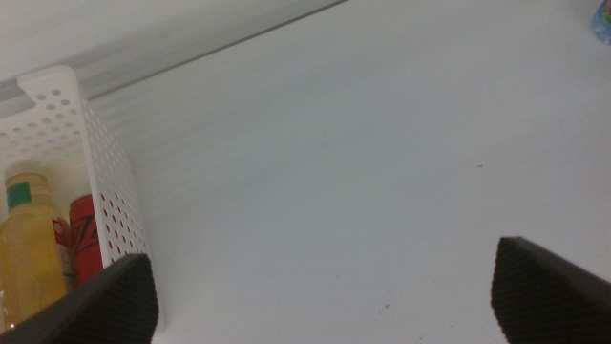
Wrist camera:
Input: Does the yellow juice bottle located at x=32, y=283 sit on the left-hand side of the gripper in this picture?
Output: yep
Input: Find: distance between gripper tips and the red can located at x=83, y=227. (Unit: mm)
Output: That's about 370 mm.
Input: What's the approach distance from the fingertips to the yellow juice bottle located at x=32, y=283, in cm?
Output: Approx. 23.3 cm.
